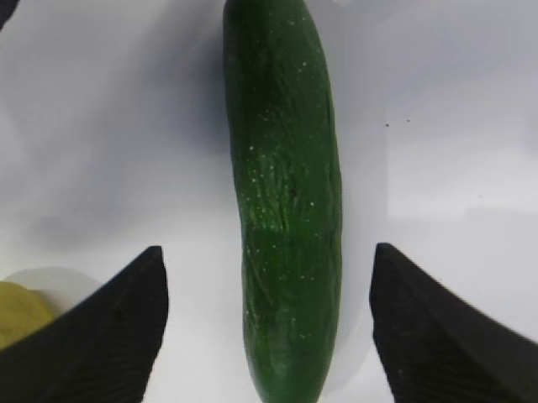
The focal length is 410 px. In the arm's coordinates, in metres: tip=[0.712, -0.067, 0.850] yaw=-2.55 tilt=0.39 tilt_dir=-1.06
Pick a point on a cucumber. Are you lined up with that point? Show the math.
Cucumber: at (285, 193)
Where the gripper would land: (262, 249)
Gap right in the picture ≈ 0.010 m
Gap up in the picture ≈ 0.021 m
Picture right, in the arm's axes = (cos(yaw), sin(yaw)) = (cos(-2.55), sin(-2.55)) = (-0.830, -0.558)
Picture up, in the arm's axes = (-sin(yaw), cos(yaw)) = (0.558, -0.830)
Move = gap right × picture right + gap up × picture up = 0.010 × (-0.830, -0.558) + 0.021 × (0.558, -0.830) = (0.003, -0.023) m
Goal = tip + move = (0.712, -0.067) + (0.003, -0.023) = (0.715, -0.090) m
Length of the move = √(0.003² + (-0.023)²) = 0.023 m
Lined up (within 0.02 m)? 0.023 ≥ 0.02, so no
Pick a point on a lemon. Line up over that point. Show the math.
Lemon: at (21, 313)
Where the gripper would land: (262, 249)
Gap right in the picture ≈ -0.098 m
Gap up in the picture ≈ -0.029 m
Picture right, in the arm's axes = (cos(yaw), sin(yaw)) = (cos(-2.55), sin(-2.55)) = (-0.830, -0.558)
Picture up, in the arm's axes = (-sin(yaw), cos(yaw)) = (0.558, -0.830)
Move = gap right × picture right + gap up × picture up = -0.098 × (-0.830, -0.558) + (-0.029) × (0.558, -0.830) = (0.065, 0.079) m
Goal = tip + move = (0.712, -0.067) + (0.065, 0.079) = (0.777, 0.012) m
Length of the move = √(0.065² + 0.079²) = 0.102 m
Lined up before the move (within 0.02 m)? 0.102 ≥ 0.02, so no
